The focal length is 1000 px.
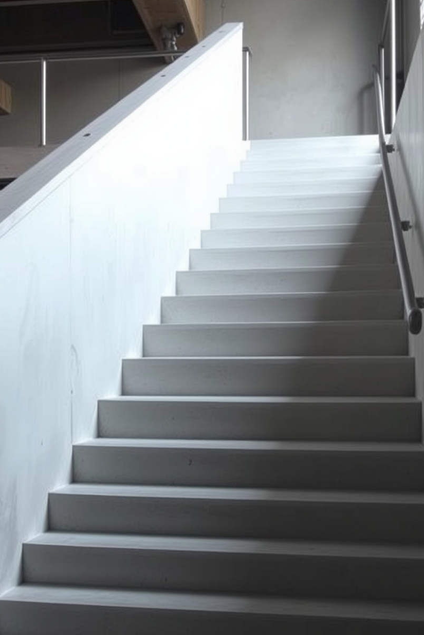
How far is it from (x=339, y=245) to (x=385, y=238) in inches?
13.9

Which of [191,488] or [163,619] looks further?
[191,488]

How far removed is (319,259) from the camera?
5.37 metres

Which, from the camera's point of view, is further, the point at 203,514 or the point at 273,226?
the point at 273,226

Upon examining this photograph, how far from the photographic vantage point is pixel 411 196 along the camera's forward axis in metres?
4.33

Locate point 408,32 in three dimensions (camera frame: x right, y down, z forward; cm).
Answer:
(197, -285, 991)

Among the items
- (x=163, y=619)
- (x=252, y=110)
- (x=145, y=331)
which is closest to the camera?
(x=163, y=619)

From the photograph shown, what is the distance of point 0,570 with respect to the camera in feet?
10.6

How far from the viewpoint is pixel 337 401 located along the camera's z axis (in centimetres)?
400

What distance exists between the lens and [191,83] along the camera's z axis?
226 inches

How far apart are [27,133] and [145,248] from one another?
23.6ft

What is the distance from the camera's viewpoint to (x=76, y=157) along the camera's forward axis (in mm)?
3835

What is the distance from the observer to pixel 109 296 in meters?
4.27

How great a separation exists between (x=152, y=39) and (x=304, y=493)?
25.6 ft

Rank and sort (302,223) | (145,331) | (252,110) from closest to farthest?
(145,331), (302,223), (252,110)

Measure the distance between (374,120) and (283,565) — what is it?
26.2 feet

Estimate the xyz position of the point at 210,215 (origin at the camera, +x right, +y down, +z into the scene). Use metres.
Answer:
(-0.01, -0.63, 6.12)

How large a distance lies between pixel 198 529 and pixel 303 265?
2.18m

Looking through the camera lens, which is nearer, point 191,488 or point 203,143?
point 191,488

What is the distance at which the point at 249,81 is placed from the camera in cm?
1090

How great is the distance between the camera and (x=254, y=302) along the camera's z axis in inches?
192

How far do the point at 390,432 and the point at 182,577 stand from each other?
108 centimetres

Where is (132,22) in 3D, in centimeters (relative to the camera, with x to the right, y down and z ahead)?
(-92, -341, 1147)
